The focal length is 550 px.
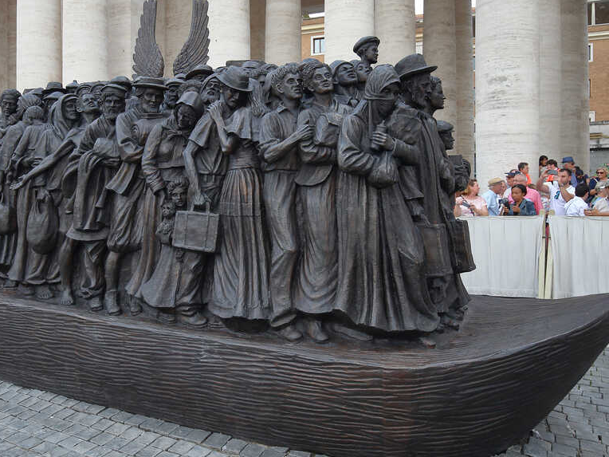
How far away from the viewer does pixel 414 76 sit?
4037 mm

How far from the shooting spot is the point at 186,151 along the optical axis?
4.26m

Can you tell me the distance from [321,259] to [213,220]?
901 mm

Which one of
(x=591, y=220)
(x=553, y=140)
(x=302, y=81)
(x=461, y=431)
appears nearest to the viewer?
(x=461, y=431)

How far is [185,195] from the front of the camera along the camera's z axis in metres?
4.38

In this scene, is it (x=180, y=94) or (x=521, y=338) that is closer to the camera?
(x=521, y=338)

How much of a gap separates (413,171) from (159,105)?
7.83 feet

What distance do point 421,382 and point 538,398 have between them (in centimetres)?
82

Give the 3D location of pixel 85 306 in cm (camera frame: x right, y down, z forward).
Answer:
(-198, 71, 483)

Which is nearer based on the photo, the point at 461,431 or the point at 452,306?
the point at 461,431

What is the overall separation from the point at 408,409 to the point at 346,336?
0.71m

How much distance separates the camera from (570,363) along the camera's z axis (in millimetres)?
3396

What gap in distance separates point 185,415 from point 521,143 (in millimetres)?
11343

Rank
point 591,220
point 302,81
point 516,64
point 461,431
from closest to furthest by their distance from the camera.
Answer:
1. point 461,431
2. point 302,81
3. point 591,220
4. point 516,64

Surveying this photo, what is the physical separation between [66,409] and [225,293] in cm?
172

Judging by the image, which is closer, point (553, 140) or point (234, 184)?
point (234, 184)

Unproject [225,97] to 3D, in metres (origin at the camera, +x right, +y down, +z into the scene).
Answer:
(-0.63, -1.05, 4.35)

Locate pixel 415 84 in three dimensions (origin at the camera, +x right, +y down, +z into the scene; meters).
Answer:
(0.81, -1.05, 4.05)

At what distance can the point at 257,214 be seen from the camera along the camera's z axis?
4.10 metres

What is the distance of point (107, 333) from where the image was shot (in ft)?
14.0

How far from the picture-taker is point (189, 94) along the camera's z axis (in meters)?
4.50

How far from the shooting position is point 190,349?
3896 mm

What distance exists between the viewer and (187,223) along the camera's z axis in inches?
164
